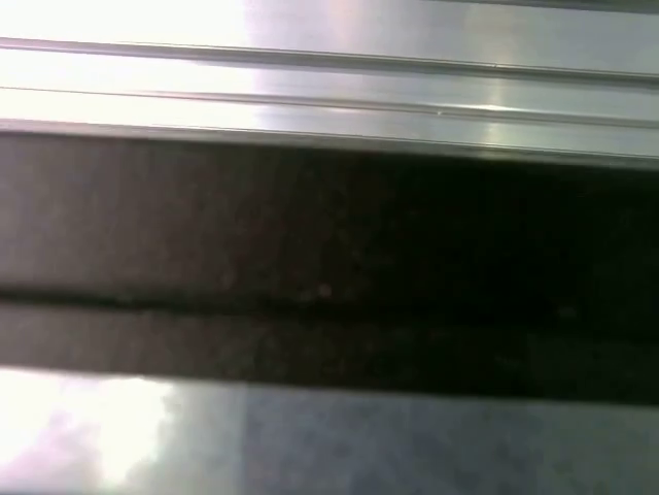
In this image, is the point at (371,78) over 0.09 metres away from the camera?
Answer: Yes.
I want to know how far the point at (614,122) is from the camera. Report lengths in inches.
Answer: 7.9 inches.
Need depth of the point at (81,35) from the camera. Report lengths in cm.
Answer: 19.2 centimetres.
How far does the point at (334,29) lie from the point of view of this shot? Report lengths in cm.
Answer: 19.2 centimetres.
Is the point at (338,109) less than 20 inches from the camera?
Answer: Yes.
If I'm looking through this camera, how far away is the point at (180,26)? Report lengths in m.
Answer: 0.192 metres.
